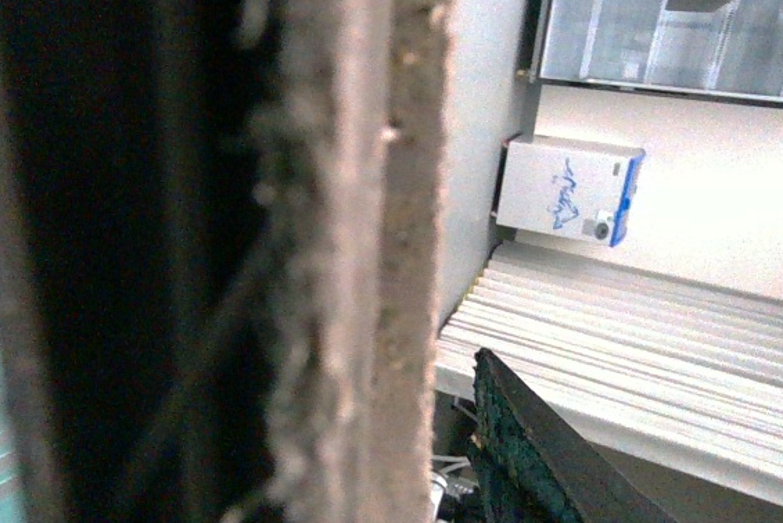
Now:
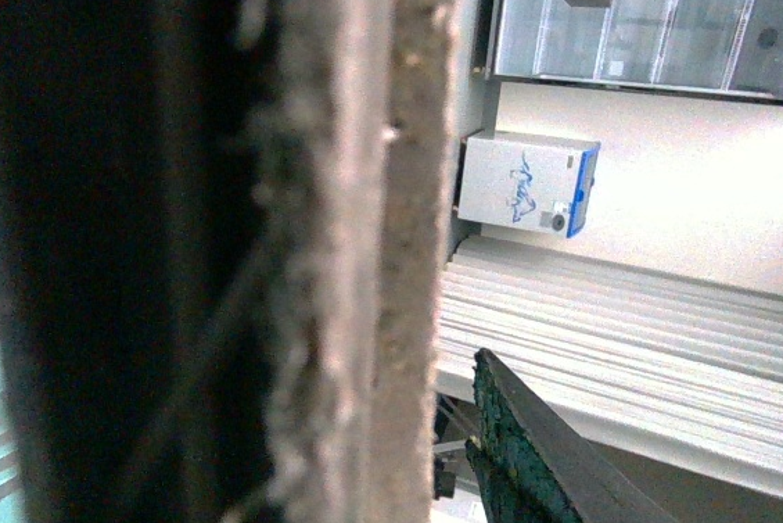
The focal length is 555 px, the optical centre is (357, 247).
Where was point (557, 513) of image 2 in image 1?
on the gripper
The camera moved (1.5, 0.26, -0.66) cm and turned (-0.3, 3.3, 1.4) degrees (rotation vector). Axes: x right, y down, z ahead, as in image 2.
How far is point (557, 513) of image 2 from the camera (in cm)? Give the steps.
Match in image 1: it moves with the camera, so can't triangulate
Estimated depth: about 6.8 cm
